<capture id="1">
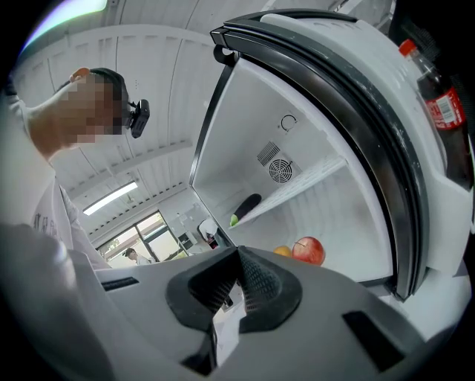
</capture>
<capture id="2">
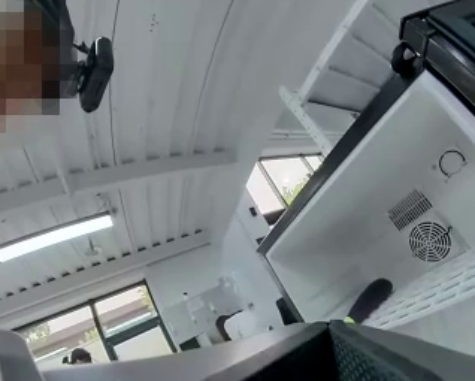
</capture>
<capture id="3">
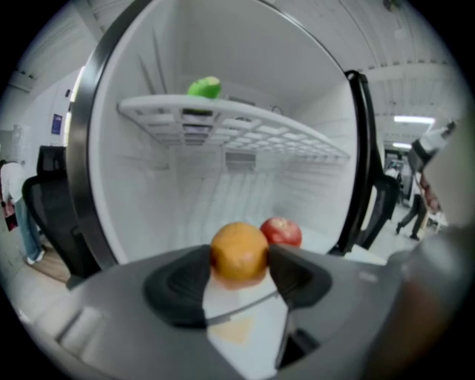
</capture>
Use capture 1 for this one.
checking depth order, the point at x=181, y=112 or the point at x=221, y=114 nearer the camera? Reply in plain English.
Between the point at x=221, y=114 and the point at x=181, y=112, the nearer to the camera turns out to be the point at x=221, y=114.
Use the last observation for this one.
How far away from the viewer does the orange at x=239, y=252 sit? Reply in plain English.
The orange at x=239, y=252 sits 0.08 m from the camera.
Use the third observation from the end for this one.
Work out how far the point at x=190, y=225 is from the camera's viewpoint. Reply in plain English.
From the lens, the point at x=190, y=225 is about 2.77 m away.
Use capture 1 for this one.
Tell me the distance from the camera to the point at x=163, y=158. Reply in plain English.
From where the picture was taken, the point at x=163, y=158 is about 1.88 m away.
